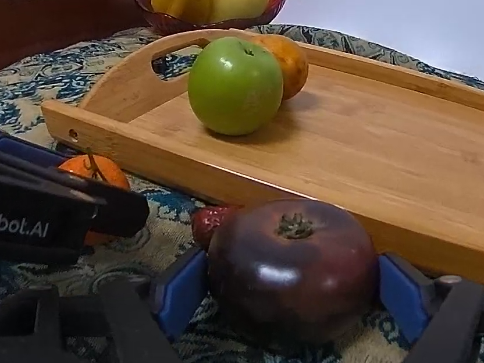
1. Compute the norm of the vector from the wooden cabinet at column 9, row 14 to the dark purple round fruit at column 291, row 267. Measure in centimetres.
50.8
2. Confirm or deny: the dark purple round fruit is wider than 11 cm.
no
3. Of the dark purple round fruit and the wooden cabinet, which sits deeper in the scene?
wooden cabinet
